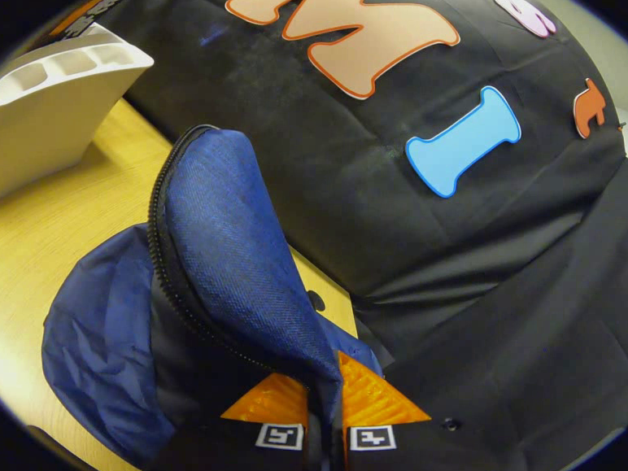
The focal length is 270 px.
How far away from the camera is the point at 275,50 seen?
1.061 ft

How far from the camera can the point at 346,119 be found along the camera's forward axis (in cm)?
38.6

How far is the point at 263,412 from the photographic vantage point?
7.5cm

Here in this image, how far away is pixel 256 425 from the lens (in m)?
0.063

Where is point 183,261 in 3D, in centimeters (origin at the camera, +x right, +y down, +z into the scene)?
(-4.9, 1.1, 8.9)

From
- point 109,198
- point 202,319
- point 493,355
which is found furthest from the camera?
point 493,355

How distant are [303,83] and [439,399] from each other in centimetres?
81.3

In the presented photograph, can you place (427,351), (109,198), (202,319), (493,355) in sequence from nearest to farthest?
(202,319)
(109,198)
(493,355)
(427,351)

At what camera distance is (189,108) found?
15.53 inches

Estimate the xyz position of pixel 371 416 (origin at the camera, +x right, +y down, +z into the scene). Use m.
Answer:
(0.020, 0.076, 0.073)

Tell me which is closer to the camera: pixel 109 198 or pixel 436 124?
pixel 109 198

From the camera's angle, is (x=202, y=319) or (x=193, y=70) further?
(x=193, y=70)

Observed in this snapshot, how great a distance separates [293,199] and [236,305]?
0.405 metres

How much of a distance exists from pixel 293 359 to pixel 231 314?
0.035m

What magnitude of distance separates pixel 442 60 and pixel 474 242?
0.424m

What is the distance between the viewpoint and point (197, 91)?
374 millimetres

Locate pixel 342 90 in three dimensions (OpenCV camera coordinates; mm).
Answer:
(41, -265, 358)

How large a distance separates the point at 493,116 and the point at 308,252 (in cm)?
49.1

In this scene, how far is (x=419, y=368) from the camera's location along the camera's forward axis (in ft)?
1.841

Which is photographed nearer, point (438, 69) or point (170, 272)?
point (170, 272)

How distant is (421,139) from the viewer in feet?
1.270

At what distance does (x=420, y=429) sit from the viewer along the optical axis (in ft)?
0.185

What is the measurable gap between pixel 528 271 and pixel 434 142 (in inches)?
17.78
